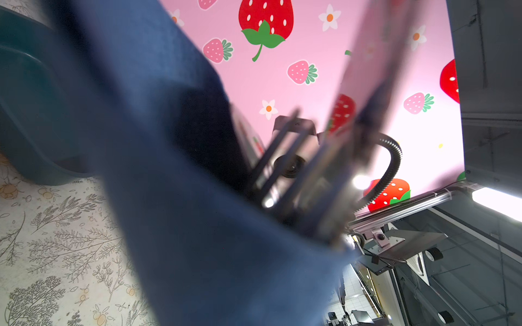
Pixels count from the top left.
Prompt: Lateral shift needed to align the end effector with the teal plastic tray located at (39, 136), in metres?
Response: Approximately 0.342 m to the left.

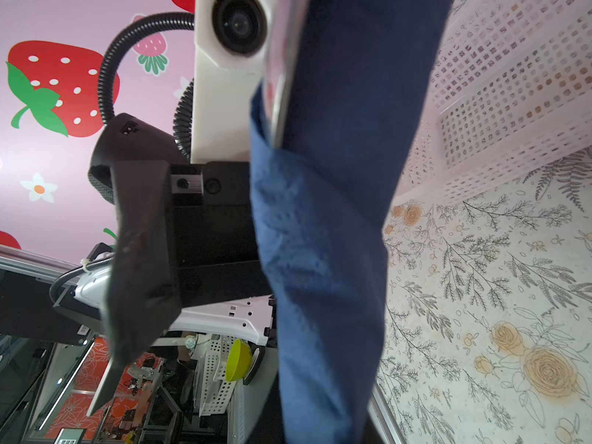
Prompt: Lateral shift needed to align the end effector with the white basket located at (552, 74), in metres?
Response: Approximately 0.314 m to the right.

